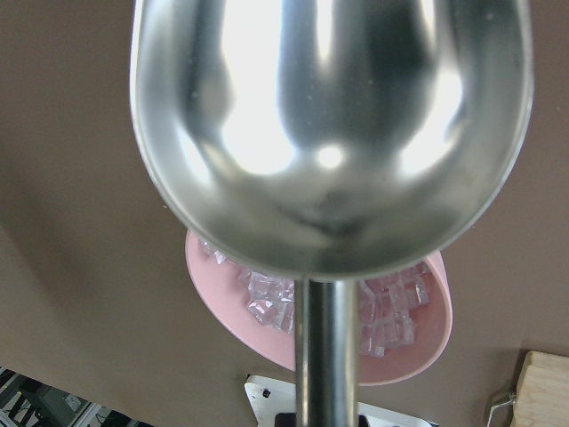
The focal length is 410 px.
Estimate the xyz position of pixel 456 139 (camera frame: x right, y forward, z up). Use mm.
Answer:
(50, 121, 21)

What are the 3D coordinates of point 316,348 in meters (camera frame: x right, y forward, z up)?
(0.007, 0.099, -0.033)

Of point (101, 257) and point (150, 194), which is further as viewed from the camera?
point (101, 257)

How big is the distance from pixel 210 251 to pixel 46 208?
332 mm

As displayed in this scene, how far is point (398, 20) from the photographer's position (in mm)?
119

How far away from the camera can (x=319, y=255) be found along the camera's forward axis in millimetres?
111

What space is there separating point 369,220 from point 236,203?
0.128 ft

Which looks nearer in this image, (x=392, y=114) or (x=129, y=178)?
(x=392, y=114)

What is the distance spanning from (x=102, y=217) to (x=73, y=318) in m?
0.317

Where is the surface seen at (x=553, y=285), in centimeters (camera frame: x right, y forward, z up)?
(21.3, 32.6, -5.8)

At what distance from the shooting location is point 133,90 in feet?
0.381

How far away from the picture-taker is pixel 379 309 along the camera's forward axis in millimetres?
333

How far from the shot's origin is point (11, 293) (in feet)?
2.520

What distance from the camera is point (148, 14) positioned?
0.368ft

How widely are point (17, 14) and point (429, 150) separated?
413 millimetres

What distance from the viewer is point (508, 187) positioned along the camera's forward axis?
29.2 cm

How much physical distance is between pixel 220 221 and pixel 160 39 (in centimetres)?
5.3

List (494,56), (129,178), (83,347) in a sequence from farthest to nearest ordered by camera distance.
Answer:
1. (83,347)
2. (129,178)
3. (494,56)

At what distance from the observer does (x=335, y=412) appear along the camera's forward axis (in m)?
0.098

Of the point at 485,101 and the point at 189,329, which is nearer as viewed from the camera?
the point at 485,101

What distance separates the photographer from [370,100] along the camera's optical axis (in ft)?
0.402

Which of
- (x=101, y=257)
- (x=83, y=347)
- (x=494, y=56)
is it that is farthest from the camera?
(x=83, y=347)
